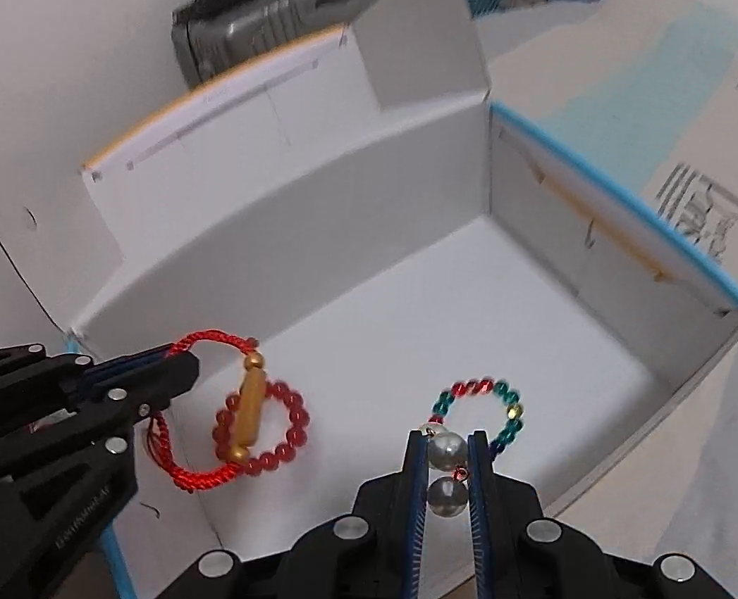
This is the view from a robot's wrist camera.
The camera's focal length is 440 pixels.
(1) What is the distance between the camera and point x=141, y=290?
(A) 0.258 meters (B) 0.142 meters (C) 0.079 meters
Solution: A
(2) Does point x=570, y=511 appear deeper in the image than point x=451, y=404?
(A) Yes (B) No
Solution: B
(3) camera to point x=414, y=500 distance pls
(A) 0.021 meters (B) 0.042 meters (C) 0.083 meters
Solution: C
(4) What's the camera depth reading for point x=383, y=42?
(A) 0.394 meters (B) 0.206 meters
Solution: A
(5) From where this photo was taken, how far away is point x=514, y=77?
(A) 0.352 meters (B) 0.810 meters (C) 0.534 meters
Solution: C
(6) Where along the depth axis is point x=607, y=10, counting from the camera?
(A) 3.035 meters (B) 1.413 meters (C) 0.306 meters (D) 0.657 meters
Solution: D
